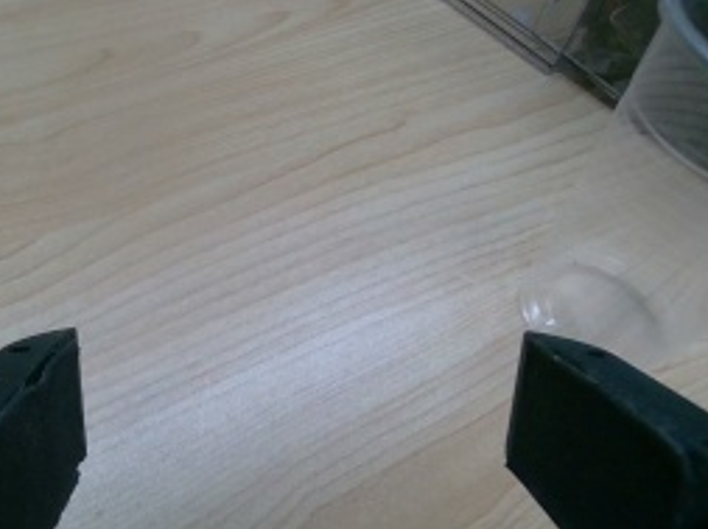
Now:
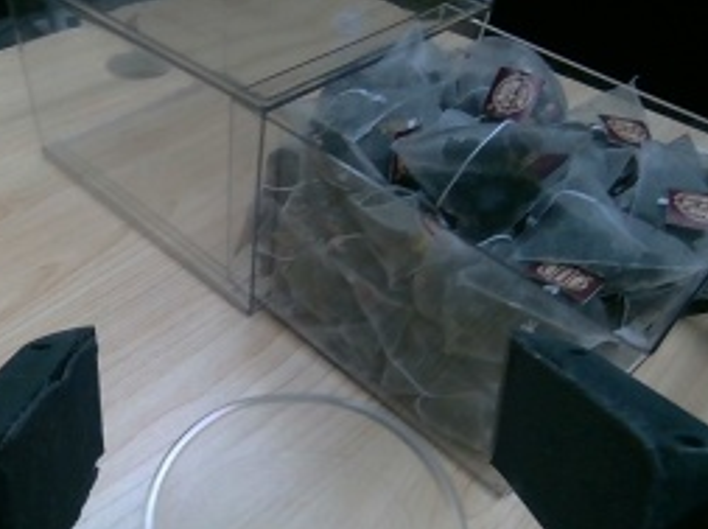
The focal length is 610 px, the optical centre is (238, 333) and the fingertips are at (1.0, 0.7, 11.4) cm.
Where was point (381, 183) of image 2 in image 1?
out of view
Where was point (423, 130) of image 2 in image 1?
out of view
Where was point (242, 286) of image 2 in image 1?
[549, 44]
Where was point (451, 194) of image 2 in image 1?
out of view
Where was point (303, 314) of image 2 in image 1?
[621, 69]
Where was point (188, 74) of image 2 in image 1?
out of view
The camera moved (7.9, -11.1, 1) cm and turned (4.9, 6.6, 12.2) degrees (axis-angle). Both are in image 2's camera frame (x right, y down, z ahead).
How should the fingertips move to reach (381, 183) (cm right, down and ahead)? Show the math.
In image 1: out of view, so can't triangulate
Depth by eye ≈ 20.9 cm
Right of the camera = (x - centre x) * depth / focal length = (381 - 238) * 20.9 / 610 = 4.9 cm
Down from the camera = (y - centre y) * depth / focal length = (183 - 333) * 20.9 / 610 = -5.1 cm
From the fingertips = (right, down, depth) - fingertips = (4.9, -5.1, 20.9) - (1.0, 0.7, 11.4) = (3.9, -5.8, 9.5) cm
If I closed now, would that point be between the fingertips? no
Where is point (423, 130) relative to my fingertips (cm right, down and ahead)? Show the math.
In image 1: out of view, so can't triangulate
Depth by eye ≈ 22.2 cm
Right of the camera = (x - centre x) * depth / focal length = (423 - 238) * 22.2 / 610 = 6.7 cm
Down from the camera = (y - centre y) * depth / focal length = (130 - 333) * 22.2 / 610 = -7.4 cm
From the fingertips = (right, down, depth) - fingertips = (6.7, -7.4, 22.2) - (1.0, 0.7, 11.4) = (5.7, -8.1, 10.8) cm
If I closed now, would that point be between the fingertips? no
